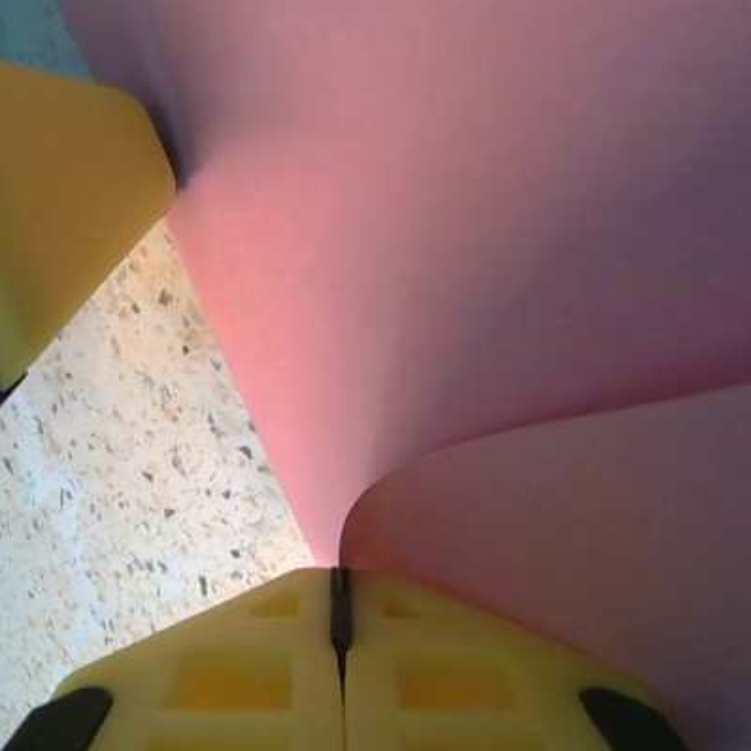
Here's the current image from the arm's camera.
How should I move, left or right, to get my gripper in line with the pink sheet located at column 538, row 150?
a. right
b. left
a.
on the wrist cam picture how far up or down is the pink sheet located at column 538, row 150 from where the fingers aim
a. 57 millimetres down
b. 57 millimetres up
b.
